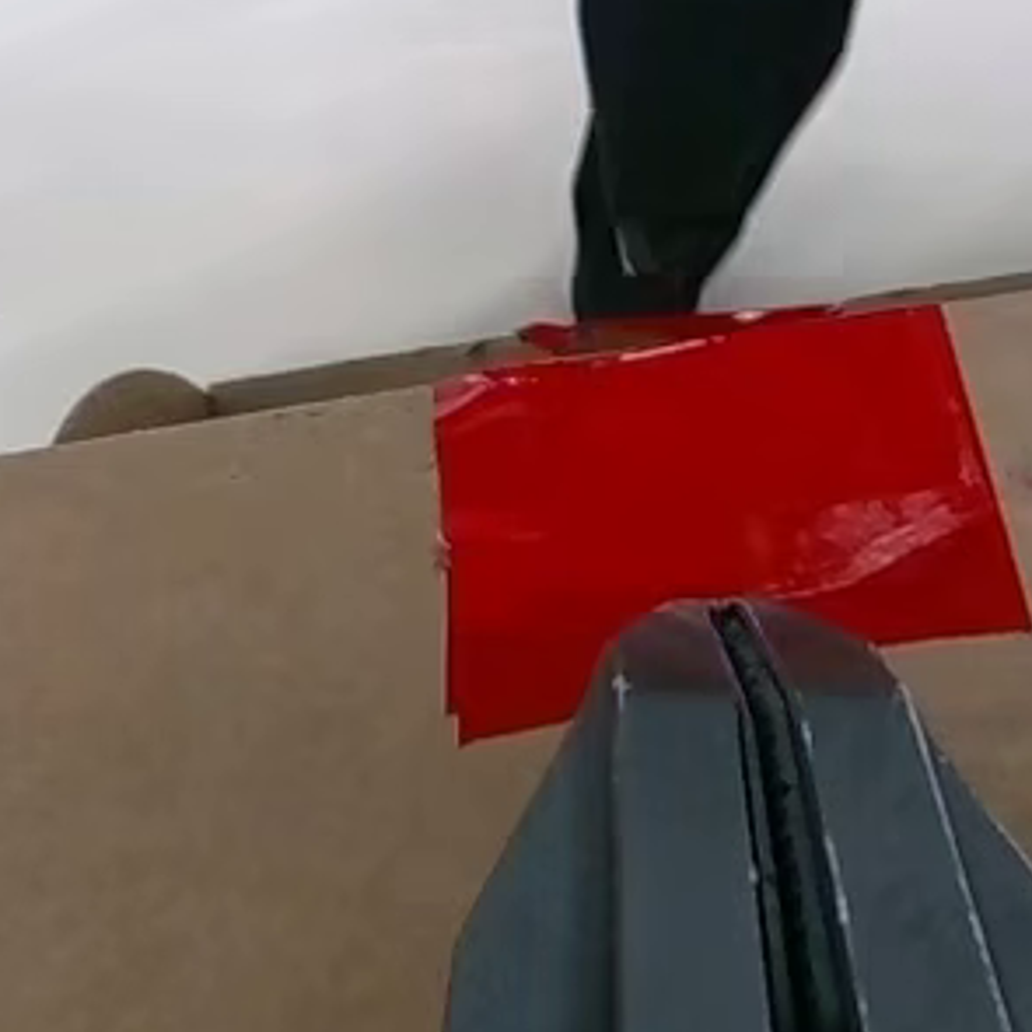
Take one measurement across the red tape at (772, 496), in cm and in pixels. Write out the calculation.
Physical span ≈ 4.7 cm
Edge pixels: (448, 561), (980, 455)
Span in the image = √((980 − 448)² + (561 − 455)²) = 542 px
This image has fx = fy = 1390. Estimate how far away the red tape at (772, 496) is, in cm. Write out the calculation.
Distance = focal length × physical span / span in the image = 1390 × 4.7 / 542 = 12.1 cm
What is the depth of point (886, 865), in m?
0.065
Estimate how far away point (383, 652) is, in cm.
11.7
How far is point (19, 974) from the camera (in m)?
0.106
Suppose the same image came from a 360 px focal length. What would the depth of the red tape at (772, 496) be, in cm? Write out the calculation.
Distance = focal length × physical span / span in the image = 360 × 4.7 / 542 = 3.1 cm
